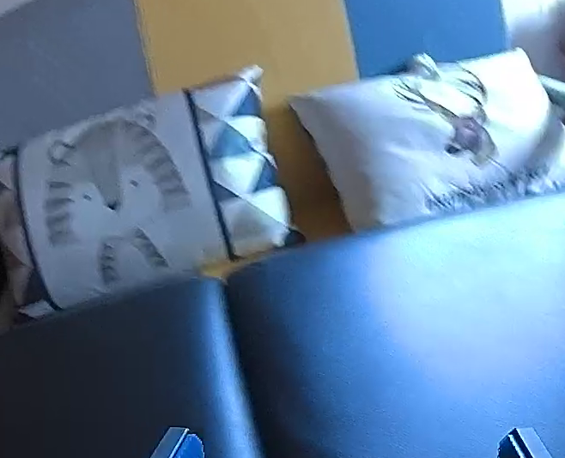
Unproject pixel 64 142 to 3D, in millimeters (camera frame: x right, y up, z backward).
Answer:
(-386, 160, -868)

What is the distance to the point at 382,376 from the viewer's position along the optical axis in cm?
36.9

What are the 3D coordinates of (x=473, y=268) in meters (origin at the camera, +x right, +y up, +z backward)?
(0.178, -0.034, -0.469)

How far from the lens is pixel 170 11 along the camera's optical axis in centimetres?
91.2

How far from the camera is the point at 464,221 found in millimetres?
547

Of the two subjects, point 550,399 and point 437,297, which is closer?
point 550,399

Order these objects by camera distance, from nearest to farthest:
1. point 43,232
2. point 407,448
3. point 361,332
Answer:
point 407,448 < point 361,332 < point 43,232

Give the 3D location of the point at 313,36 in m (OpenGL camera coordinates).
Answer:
(0.052, 0.369, -0.955)

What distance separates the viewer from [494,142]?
34.68 inches

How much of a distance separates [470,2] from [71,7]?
2.632 feet

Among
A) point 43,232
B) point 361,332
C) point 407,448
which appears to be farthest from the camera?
point 43,232

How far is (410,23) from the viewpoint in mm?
986

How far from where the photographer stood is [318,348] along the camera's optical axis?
1.346ft

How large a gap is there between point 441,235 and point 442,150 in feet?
1.246

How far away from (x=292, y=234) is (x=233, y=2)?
45.9cm

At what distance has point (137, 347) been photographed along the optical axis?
17.74 inches

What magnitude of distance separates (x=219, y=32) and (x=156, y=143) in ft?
0.819

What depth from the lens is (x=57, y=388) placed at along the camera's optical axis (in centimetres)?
42.2

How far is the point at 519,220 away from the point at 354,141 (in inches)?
15.25

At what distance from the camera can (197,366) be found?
1.359 feet

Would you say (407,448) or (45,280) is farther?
(45,280)

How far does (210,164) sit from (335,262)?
1.363 feet
